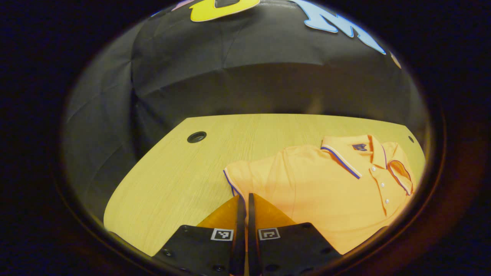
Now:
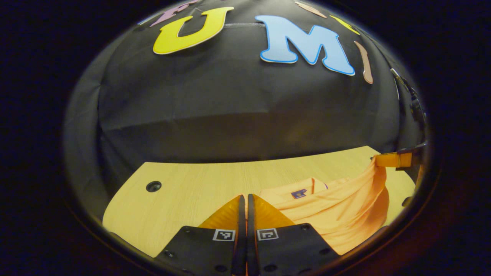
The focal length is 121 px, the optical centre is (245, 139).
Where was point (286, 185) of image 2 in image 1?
[346, 137]
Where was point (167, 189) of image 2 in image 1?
[213, 138]
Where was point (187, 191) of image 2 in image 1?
[238, 138]
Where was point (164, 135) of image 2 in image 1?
[212, 87]
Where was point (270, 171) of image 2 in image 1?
[327, 124]
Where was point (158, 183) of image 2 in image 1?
[203, 133]
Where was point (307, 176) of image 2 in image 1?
[363, 133]
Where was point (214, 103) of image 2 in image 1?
[268, 53]
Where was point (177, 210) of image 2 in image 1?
[224, 157]
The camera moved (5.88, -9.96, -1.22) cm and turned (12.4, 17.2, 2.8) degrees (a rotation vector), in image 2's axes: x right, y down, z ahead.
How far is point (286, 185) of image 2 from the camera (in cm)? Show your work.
Match in image 1: (346, 137)
Lens distortion: too large to triangulate
Estimated depth: about 28.8 cm
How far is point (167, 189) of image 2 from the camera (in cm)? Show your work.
Match in image 1: (213, 138)
Lens distortion: too large to triangulate
Estimated depth: about 27.0 cm
